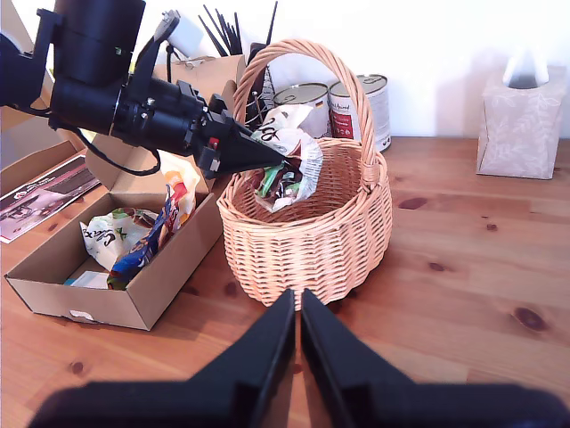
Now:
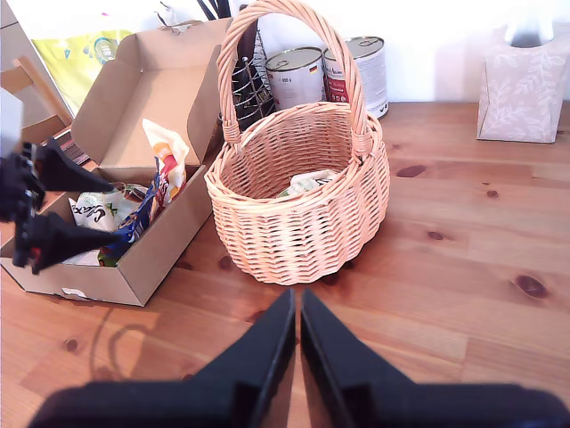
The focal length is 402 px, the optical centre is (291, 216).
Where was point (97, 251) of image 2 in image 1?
[106, 275]
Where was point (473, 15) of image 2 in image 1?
[472, 57]
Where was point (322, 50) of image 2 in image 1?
[328, 86]
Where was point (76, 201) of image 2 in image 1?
[87, 225]
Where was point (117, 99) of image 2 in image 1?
hidden
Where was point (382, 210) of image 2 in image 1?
[386, 240]
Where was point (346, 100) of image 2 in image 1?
[351, 134]
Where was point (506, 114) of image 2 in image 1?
[504, 151]
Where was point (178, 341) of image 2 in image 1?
[183, 366]
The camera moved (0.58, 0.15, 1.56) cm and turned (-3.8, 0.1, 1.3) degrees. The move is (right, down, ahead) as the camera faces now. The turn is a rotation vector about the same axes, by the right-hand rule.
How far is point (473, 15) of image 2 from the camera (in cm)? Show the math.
In image 1: (472, 57)
Lens distortion: small
Corrected for the turn = (472, 57) rotated by (3.8, -0.1, -1.3) degrees = (472, 21)
Disparity in y = 21 - 15 = 6 px, too small to triangulate
Depth ≈ 61.7 cm
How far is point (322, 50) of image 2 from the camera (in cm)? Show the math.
In image 1: (328, 86)
Lens distortion: small
Corrected for the turn = (328, 86) rotated by (3.8, -0.1, -1.3) degrees = (325, 55)
Disparity in y = 55 - 50 = 5 px, too small to triangulate
Depth ≈ 72.7 cm
